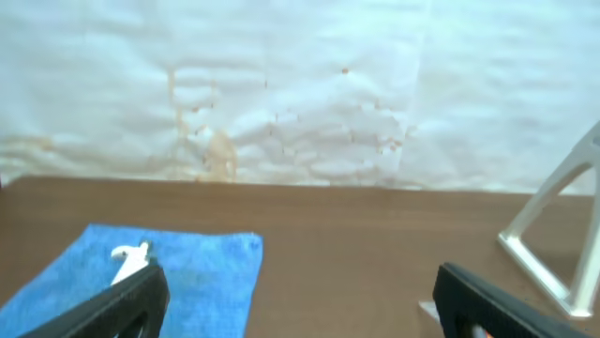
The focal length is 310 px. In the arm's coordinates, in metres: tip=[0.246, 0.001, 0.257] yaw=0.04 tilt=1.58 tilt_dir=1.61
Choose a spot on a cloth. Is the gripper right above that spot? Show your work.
Cloth: at (202, 272)
Spot straight below the gripper: below the picture
Offset right in the picture ≈ -0.127 m
Offset up in the picture ≈ 0.245 m
Picture right, in the arm's axes = (cos(yaw), sin(yaw)) = (cos(0.04), sin(0.04)) = (0.999, 0.040)
Picture up, in the arm's axes = (-sin(yaw), cos(yaw)) = (-0.040, 0.999)
Move = offset right × picture right + offset up × picture up = -0.127 × (0.999, 0.040) + 0.245 × (-0.040, 0.999) = (-0.137, 0.240) m
Goal = tip + move = (0.246, 0.001) + (-0.137, 0.240) = (0.109, 0.241) m
Distance to move = √((-0.137)² + 0.240²) = 0.276 m
Lined up (within 0.02 m)? 0.276 ≥ 0.02, so no
